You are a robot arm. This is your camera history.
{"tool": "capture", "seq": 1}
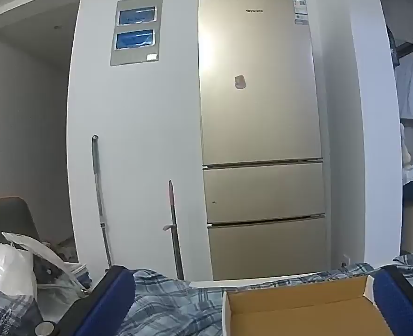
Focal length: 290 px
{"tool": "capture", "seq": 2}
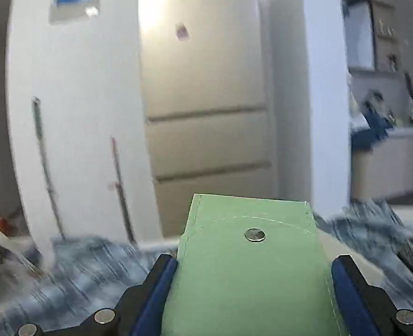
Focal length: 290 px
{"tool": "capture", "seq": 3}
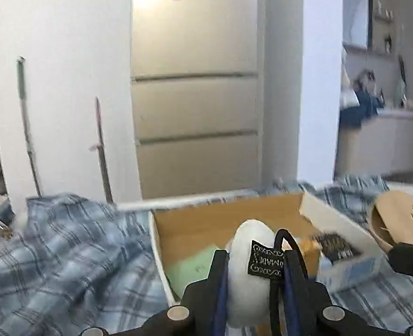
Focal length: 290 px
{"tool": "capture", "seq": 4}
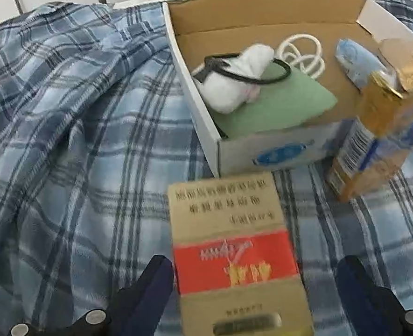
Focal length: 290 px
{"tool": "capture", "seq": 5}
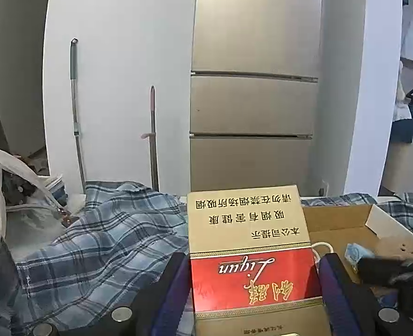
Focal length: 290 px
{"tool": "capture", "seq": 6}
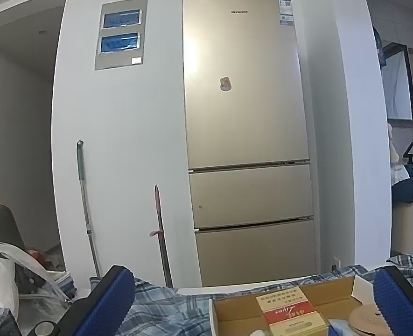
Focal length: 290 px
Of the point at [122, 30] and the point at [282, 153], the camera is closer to the point at [282, 153].
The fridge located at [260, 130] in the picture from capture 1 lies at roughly 1.20 meters from the camera.
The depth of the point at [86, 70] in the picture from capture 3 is 1.46 meters.
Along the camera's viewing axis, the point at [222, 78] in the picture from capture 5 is 1.08 meters out.
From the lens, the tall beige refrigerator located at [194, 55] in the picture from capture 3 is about 1.09 meters away.
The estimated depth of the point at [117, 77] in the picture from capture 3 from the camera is 1.51 meters.
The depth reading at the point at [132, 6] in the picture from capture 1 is 1.73 meters.
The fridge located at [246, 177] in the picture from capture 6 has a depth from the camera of 1.18 meters.
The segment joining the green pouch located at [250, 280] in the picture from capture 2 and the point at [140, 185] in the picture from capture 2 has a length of 1.63 meters.
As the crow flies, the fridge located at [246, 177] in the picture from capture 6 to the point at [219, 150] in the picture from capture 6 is 0.16 meters.
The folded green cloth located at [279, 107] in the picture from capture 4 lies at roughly 0.16 meters from the camera.
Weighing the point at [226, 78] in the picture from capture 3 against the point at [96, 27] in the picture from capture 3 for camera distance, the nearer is the point at [226, 78] in the picture from capture 3.
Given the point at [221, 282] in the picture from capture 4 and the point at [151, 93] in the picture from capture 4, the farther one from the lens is the point at [151, 93] in the picture from capture 4.
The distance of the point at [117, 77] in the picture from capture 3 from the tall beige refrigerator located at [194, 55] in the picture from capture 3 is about 0.62 meters.
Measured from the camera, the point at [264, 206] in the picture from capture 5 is 0.13 meters away.
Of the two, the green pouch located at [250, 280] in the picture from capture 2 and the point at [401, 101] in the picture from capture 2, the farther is the point at [401, 101] in the picture from capture 2.
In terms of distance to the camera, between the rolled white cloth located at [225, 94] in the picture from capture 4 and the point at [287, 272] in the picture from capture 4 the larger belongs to the rolled white cloth located at [225, 94] in the picture from capture 4.
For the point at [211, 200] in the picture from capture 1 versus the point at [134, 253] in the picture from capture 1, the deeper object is the point at [134, 253] in the picture from capture 1.
